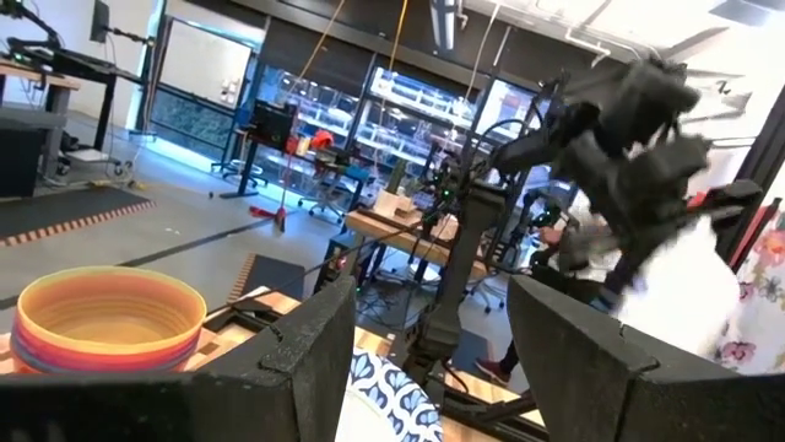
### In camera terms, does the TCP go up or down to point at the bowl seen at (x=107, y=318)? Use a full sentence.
To point right at the bowl, the image-frame shift for the gripper is down.

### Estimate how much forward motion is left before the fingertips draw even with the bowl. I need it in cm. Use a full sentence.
The axial distance from the jaws to the bowl is 19.0 cm.

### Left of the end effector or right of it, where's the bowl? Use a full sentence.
In this image, the bowl sits on the gripper's left.

